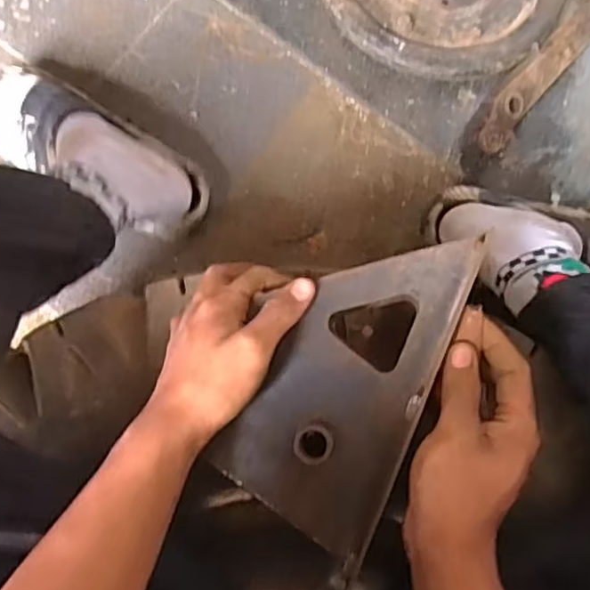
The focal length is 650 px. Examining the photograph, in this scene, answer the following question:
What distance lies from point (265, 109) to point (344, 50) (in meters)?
0.12

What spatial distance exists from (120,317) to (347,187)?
0.31 meters

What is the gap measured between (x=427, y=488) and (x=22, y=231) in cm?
33.3

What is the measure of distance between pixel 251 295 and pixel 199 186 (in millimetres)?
263

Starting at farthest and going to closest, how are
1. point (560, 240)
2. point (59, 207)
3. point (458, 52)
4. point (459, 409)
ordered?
1. point (458, 52)
2. point (560, 240)
3. point (59, 207)
4. point (459, 409)

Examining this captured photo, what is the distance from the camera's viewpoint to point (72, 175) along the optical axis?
56.4 centimetres

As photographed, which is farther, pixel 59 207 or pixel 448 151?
pixel 448 151

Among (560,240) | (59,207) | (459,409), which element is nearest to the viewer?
(459,409)

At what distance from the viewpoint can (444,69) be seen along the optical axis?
2.299 ft

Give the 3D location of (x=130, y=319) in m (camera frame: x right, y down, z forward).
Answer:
(-0.130, 0.019, 0.525)

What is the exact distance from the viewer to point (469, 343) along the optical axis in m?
0.41

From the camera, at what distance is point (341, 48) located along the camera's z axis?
734 millimetres

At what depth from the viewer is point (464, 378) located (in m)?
0.40

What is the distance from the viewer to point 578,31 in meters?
0.70

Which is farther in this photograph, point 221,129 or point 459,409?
point 221,129

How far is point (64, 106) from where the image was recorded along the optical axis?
2.145 feet

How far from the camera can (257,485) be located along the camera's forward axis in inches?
17.07

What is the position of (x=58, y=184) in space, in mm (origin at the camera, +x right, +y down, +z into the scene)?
(-185, -87, 522)

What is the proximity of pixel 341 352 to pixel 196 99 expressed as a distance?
0.41 m

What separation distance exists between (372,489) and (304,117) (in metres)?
0.45

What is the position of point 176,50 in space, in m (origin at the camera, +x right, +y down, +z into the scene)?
(-0.131, -0.274, 0.729)

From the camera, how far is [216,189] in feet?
2.36
